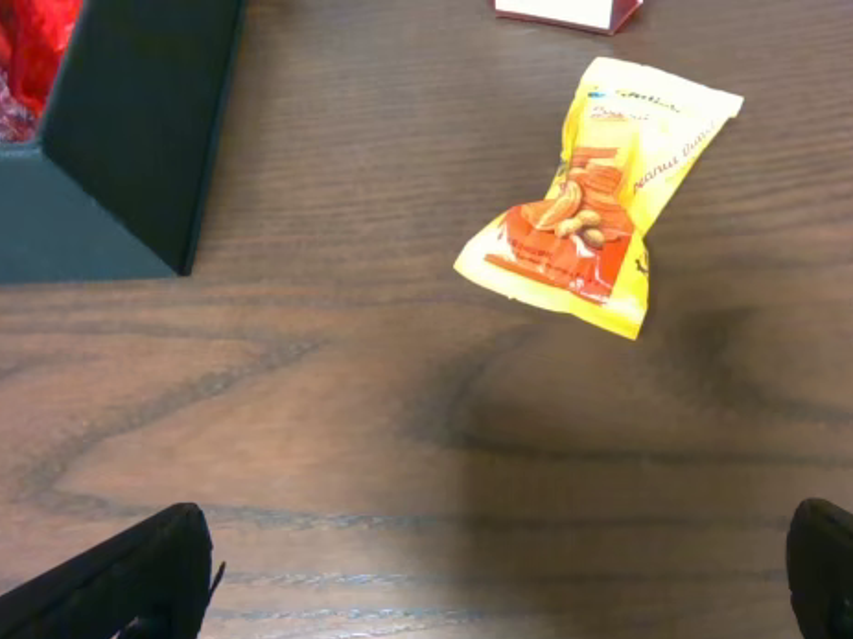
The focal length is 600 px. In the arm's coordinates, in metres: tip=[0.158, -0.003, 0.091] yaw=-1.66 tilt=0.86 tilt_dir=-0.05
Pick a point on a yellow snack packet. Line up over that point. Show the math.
Yellow snack packet: pixel (559, 251)
Going straight down, the gripper lands at: (506, 573)
Offset right in the picture ≈ 0.019 m
Offset up in the picture ≈ 0.097 m
Picture right, in the arm's axes = (cos(yaw), sin(yaw)) = (cos(-1.66), sin(-1.66)) = (-0.089, -0.996)
Picture up, in the arm's axes = (-sin(yaw), cos(yaw)) = (0.996, -0.089)
Move = offset right · picture right + offset up · picture up = 0.019 · (-0.089, -0.996) + 0.097 · (0.996, -0.089) = (0.095, -0.028) m
Goal = tip + move = (0.158, -0.003) + (0.095, -0.028) = (0.253, -0.031) m
Length of the move = √(0.095² + (-0.028)²) = 0.099 m
Lined up before the move (within 0.02 m)? 0.099 ≥ 0.02, so no
